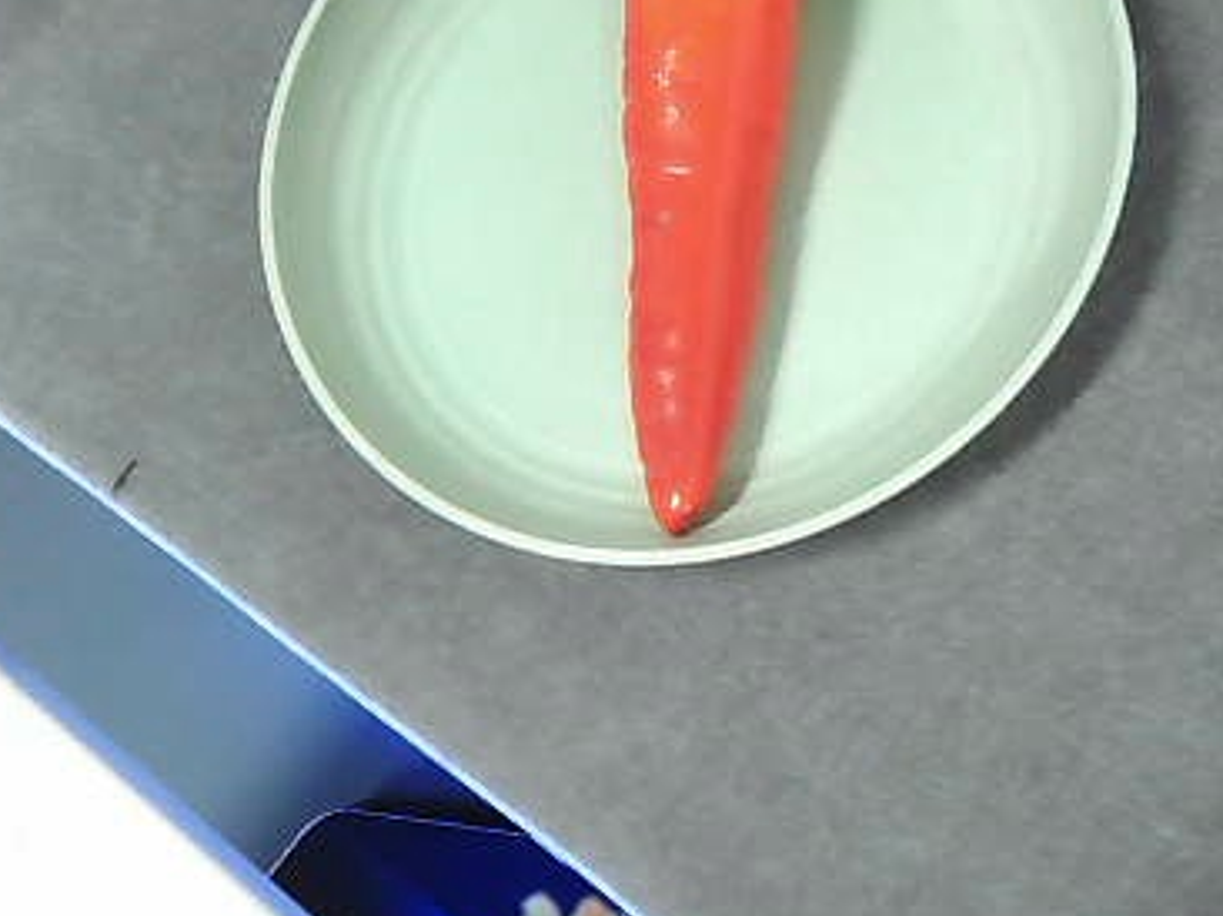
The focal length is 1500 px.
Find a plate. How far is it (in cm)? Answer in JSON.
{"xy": [442, 172], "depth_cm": 38.0}
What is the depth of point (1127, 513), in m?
0.324
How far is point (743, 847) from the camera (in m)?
0.332
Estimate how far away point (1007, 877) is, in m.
0.317
